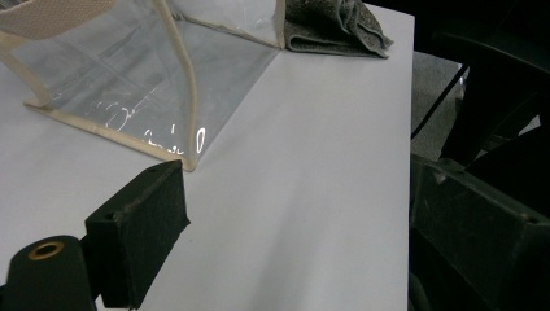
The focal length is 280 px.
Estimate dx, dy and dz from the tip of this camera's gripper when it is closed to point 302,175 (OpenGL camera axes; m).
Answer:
(0.019, -0.013, -0.174)

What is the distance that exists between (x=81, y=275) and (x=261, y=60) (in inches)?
14.92

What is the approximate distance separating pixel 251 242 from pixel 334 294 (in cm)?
7.8

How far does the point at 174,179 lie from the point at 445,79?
1888mm

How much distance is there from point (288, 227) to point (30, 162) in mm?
249

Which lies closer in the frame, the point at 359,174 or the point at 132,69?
the point at 359,174

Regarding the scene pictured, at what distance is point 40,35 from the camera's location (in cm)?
18.7

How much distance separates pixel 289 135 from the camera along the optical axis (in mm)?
317

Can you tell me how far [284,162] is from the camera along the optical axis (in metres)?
0.295

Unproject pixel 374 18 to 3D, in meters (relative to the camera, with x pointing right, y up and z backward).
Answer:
(0.148, 0.205, -0.418)

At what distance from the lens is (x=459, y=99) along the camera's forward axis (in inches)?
59.59

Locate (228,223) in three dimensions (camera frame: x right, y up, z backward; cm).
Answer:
(-4.1, -6.0, -24.8)

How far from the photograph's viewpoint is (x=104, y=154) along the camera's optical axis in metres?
0.276

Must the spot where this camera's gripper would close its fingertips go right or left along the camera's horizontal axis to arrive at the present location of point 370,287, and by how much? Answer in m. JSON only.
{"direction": "right", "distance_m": 0.068}

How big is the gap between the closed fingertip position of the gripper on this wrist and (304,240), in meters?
0.150

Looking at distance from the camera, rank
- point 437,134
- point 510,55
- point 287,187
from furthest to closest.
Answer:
point 437,134
point 510,55
point 287,187

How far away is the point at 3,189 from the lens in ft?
0.799

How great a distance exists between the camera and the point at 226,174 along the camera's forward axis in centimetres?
27.8

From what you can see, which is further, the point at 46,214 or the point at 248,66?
the point at 248,66

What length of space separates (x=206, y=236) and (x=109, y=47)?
0.990ft

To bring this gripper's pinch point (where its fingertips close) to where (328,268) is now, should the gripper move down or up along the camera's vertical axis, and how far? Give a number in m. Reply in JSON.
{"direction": "down", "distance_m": 0.087}

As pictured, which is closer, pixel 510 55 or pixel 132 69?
pixel 132 69

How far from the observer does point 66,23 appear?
0.185m

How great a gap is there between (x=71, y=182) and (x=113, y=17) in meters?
0.286

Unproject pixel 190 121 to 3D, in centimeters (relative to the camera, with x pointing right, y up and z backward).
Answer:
(-8.5, 3.5, -28.2)

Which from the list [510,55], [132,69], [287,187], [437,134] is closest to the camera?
[287,187]

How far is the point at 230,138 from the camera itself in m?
0.307
